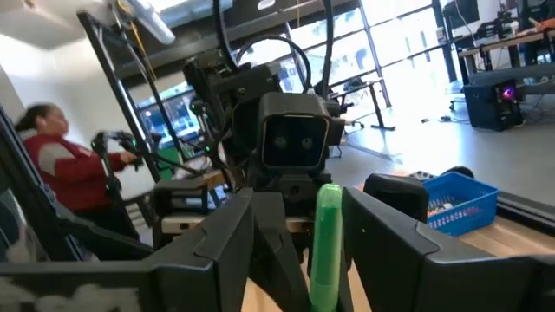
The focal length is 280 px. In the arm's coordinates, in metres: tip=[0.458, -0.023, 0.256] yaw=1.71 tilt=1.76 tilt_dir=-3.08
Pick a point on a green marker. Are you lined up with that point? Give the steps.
Green marker: at (328, 222)
Where the gripper would land, going straight down: (320, 246)
Error right in the image: about 0.006 m
Error up in the image: about -0.001 m
Image right, in the arm's axes = (cos(yaw), sin(yaw)) = (cos(1.71), sin(1.71)) = (-0.139, 0.990)
Image up, in the arm's axes = (-sin(yaw), cos(yaw)) = (-0.990, -0.139)
Move = error right * image right + error up * image up = 0.006 * (-0.139, 0.990) + (-0.001) * (-0.990, -0.139) = (0.000, 0.006) m
Target = tip + move = (0.458, -0.023) + (0.000, 0.006) = (0.458, -0.017) m
Distance to move = sqrt(0.000^2 + 0.006^2) = 0.006 m
Lined up (within 0.02 m)? 0.006 < 0.02, so yes
